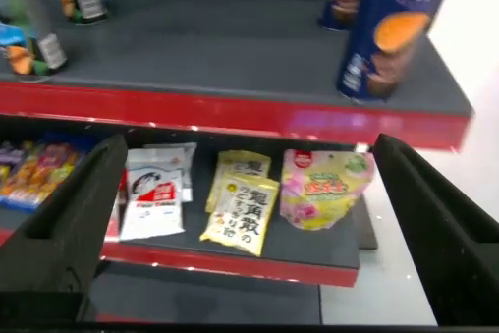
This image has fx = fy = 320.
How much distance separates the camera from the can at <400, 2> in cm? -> 27.6
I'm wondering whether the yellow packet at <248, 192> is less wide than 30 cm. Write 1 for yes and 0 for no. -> 1
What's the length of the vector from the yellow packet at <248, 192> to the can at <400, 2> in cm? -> 54.2
